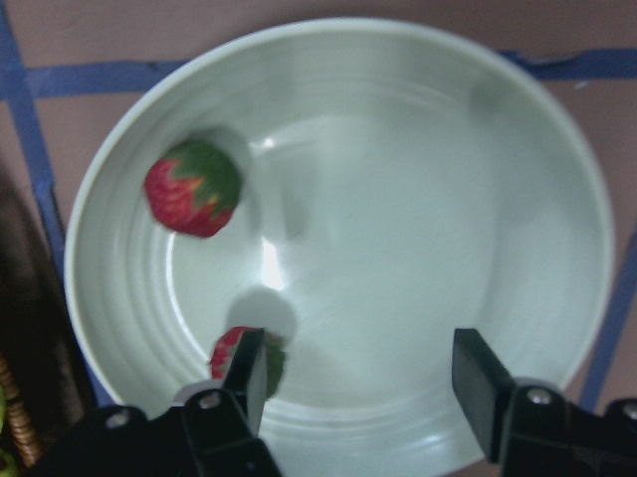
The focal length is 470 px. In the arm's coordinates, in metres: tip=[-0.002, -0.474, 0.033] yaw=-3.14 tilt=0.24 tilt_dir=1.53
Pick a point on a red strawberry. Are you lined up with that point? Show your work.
Red strawberry: at (193, 184)
Going straight down, the gripper lands at: (357, 293)
Error right in the image ≈ -0.052 m
Error up in the image ≈ 0.057 m
Image right, in the arm's axes = (cos(yaw), sin(yaw)) = (cos(-3.14), sin(-3.14)) = (-1.000, -0.002)
Image up, in the arm's axes = (-sin(yaw), cos(yaw)) = (0.002, -1.000)
Move = error right · image right + error up · image up = -0.052 · (-1.000, -0.002) + 0.057 · (0.002, -1.000) = (0.052, -0.057) m
Goal = tip + move = (-0.002, -0.474) + (0.052, -0.057) = (0.050, -0.531) m
Distance to move = √(0.052² + (-0.057)²) = 0.077 m
Lined up (within 0.02 m)? 0.077 ≥ 0.02, so no
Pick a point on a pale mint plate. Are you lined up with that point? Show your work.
Pale mint plate: at (423, 201)
Going straight down, the gripper lands at: (357, 293)
Error right in the image ≈ 0.024 m
Error up in the image ≈ 0.041 m
Image right, in the arm's axes = (cos(yaw), sin(yaw)) = (cos(-3.14), sin(-3.14)) = (-1.000, -0.002)
Image up, in the arm's axes = (-sin(yaw), cos(yaw)) = (0.002, -1.000)
Move = error right · image right + error up · image up = 0.024 · (-1.000, -0.002) + 0.041 · (0.002, -1.000) = (-0.024, -0.041) m
Goal = tip + move = (-0.002, -0.474) + (-0.024, -0.041) = (-0.026, -0.515) m
Distance to move = √((-0.024)² + (-0.041)²) = 0.048 m
Lined up (within 0.02 m)? 0.048 ≥ 0.02, so no
